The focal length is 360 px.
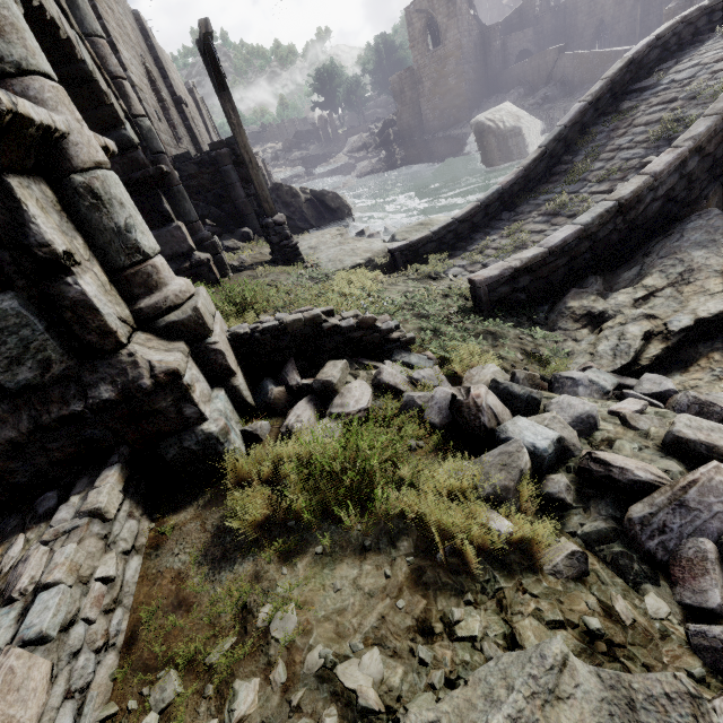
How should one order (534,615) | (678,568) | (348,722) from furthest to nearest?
(678,568), (534,615), (348,722)

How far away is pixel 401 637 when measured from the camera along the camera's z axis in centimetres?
198

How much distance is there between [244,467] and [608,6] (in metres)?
50.7

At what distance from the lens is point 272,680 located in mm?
1856

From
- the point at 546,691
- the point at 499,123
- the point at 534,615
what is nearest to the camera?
the point at 546,691

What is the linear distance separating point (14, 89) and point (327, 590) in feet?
12.9

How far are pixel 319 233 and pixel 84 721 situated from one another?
49.3 feet

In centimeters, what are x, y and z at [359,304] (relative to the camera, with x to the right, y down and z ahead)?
(-3, -98, 619)

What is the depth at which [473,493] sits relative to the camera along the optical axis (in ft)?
9.15

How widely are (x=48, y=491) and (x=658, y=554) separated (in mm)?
4247

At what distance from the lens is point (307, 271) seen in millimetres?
8648

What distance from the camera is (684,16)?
29.1ft

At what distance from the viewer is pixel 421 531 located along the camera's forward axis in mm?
2416

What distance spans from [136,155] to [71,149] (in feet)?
15.8

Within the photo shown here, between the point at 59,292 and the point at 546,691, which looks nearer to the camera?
the point at 546,691

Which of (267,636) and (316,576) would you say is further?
(316,576)

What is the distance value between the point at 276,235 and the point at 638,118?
29.2 feet

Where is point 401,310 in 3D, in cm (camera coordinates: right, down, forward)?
(69, -88, 620)

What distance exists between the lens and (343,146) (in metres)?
60.4

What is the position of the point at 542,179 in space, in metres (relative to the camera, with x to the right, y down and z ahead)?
(4.79, -4.82, 9.55)

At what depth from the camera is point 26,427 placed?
258 centimetres

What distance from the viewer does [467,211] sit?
9.30 meters

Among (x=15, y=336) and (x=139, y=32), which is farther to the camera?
(x=139, y=32)
